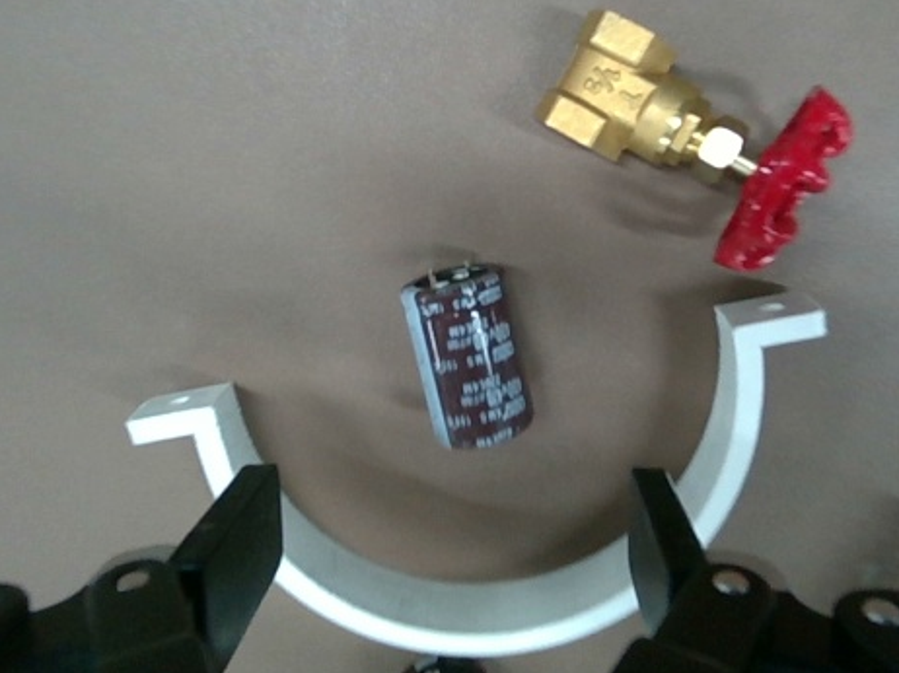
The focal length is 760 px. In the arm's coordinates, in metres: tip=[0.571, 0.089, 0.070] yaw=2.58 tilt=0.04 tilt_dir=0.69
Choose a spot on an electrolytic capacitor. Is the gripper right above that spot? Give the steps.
Electrolytic capacitor: at (471, 356)
Where the gripper would land: (465, 441)
Gap right in the image ≈ 0.003 m
Gap up in the image ≈ 0.024 m
Image right, in the arm's axes = (cos(yaw), sin(yaw)) = (cos(2.58), sin(2.58)) = (-0.846, 0.533)
Image up, in the arm's axes = (-sin(yaw), cos(yaw)) = (-0.533, -0.846)
Move = gap right × image right + gap up × image up = 0.003 × (-0.846, 0.533) + 0.024 × (-0.533, -0.846) = (-0.015, -0.019) m
New position = tip + move = (0.571, 0.089) + (-0.015, -0.019) = (0.556, 0.070) m
Length of the move = √((-0.015)² + (-0.019)²) = 0.024 m
Lined up (within 0.02 m)? 0.024 ≥ 0.02, so no
